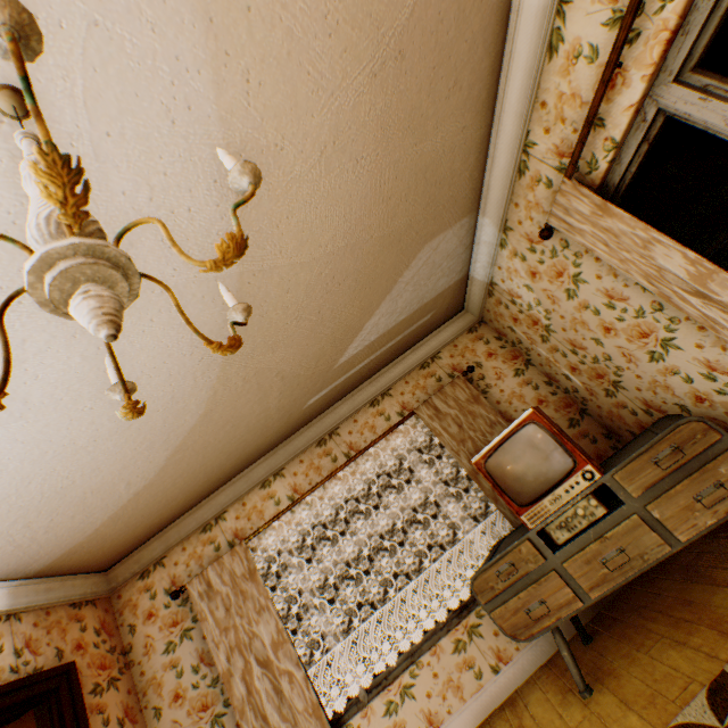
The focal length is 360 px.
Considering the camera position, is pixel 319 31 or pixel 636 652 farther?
pixel 636 652

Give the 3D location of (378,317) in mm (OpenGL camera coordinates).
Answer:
(144, 467, -3691)

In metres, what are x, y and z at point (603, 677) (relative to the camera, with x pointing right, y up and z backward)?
(1.65, -2.16, -2.51)

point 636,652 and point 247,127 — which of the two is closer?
point 247,127

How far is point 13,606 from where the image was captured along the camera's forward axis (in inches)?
122

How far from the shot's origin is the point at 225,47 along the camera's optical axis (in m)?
1.47

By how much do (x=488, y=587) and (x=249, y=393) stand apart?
2541mm

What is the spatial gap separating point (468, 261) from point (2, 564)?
5.01m

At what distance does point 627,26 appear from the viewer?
171 cm

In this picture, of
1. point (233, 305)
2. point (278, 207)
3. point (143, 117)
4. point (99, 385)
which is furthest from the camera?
point (99, 385)

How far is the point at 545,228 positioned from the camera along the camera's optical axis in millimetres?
2826

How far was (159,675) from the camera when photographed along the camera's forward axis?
3.68 m

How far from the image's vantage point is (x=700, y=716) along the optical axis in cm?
172

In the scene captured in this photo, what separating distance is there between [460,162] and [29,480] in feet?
12.5

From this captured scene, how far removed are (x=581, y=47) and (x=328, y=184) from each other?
1.59m

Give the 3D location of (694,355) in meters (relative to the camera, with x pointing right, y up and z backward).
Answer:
(2.34, 0.06, -2.57)

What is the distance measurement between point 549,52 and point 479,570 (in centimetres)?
359

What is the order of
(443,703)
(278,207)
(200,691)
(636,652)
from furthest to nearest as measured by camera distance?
(200,691) → (443,703) → (636,652) → (278,207)

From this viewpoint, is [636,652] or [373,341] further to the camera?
[373,341]

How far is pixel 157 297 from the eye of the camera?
6.81ft

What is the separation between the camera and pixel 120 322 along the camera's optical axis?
732 millimetres

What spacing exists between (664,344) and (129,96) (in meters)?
3.53

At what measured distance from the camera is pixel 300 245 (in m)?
2.42
